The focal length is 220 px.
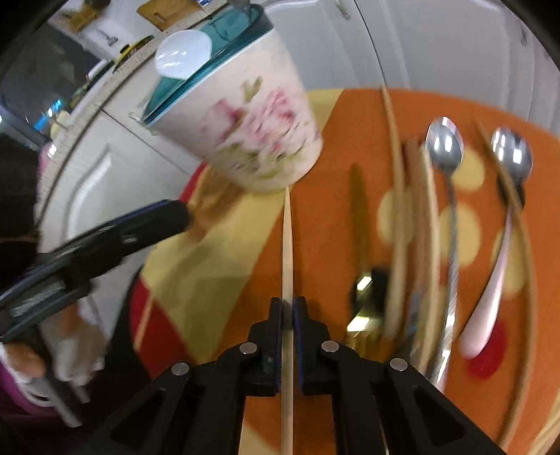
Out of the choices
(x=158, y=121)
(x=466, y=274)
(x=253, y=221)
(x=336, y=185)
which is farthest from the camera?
(x=253, y=221)

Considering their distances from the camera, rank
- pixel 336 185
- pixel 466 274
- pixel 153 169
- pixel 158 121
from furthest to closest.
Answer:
1. pixel 153 169
2. pixel 336 185
3. pixel 158 121
4. pixel 466 274

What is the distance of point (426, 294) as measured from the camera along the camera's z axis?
88 mm

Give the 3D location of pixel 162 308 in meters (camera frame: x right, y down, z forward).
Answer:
(-0.124, 0.082, 0.195)

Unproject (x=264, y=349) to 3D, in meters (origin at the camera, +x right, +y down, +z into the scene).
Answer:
(-0.006, 0.046, 0.074)

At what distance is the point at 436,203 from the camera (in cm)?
11.1

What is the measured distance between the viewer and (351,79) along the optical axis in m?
0.533

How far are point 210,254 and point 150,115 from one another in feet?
0.421

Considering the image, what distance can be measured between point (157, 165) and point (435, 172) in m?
0.633

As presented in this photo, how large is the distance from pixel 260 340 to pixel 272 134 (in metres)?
0.119

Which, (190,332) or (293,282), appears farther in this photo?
(190,332)

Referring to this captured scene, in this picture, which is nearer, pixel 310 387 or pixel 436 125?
pixel 310 387

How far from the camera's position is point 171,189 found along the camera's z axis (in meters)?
0.592

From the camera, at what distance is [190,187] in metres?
0.272

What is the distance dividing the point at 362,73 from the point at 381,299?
2.144 feet

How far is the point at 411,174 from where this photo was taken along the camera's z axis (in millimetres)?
126

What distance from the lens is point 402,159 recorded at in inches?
5.31

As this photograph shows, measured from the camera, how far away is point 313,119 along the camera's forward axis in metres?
0.159

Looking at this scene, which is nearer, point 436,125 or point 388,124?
point 436,125

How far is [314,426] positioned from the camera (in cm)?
8.6

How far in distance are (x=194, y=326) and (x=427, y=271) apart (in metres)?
0.175

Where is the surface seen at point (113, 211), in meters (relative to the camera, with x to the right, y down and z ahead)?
(-0.452, -0.056, 0.470)

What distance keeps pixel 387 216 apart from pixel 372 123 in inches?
3.77
